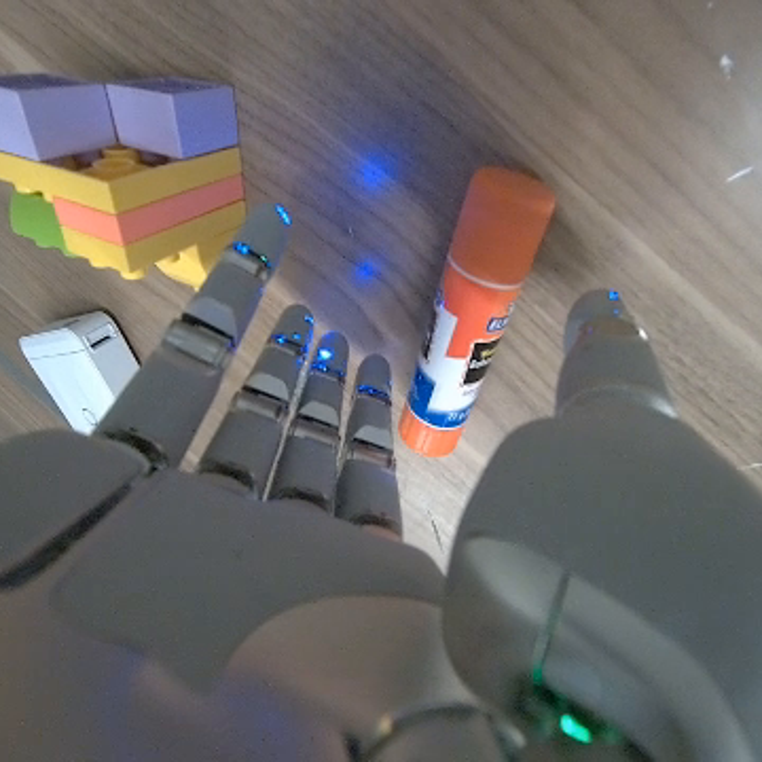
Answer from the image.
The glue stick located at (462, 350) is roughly 26 millimetres across.
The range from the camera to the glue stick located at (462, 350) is 166 millimetres.
